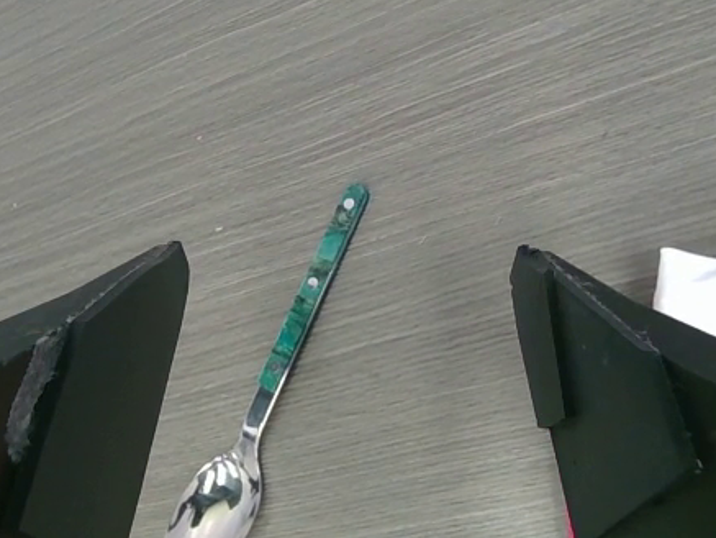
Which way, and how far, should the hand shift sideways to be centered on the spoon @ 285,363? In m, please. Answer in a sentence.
Lining my fingers up with the spoon @ 285,363 takes a sideways move of 0.036 meters left.

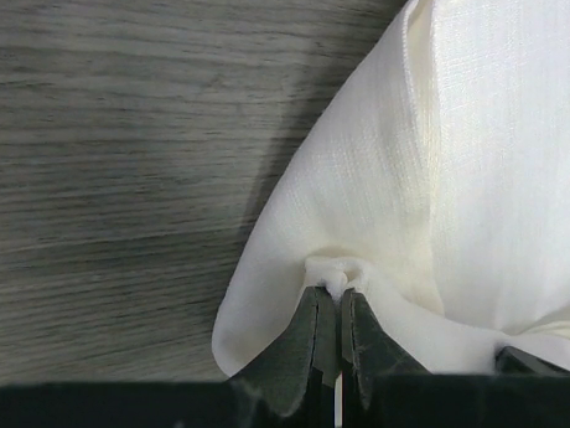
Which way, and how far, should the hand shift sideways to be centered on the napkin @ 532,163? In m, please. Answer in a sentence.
Lining my fingers up with the napkin @ 532,163 takes a sideways move of 0.083 meters right.

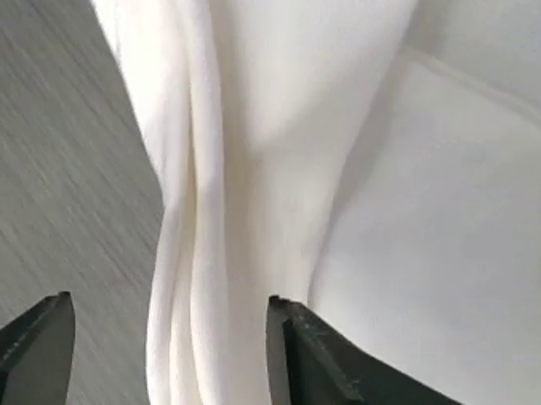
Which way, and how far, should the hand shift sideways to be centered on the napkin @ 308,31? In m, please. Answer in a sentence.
Lining my fingers up with the napkin @ 308,31 takes a sideways move of 0.035 meters right.

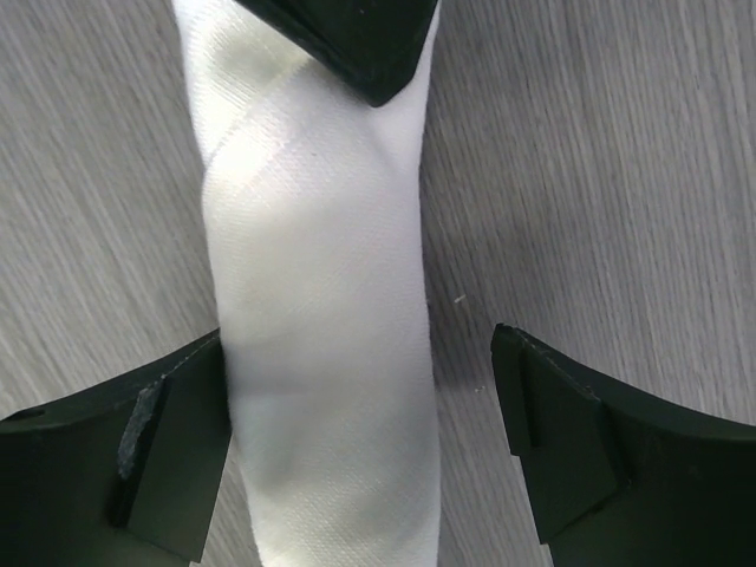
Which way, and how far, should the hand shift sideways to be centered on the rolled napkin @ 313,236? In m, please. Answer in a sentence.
Lining my fingers up with the rolled napkin @ 313,236 takes a sideways move of 0.013 meters left.

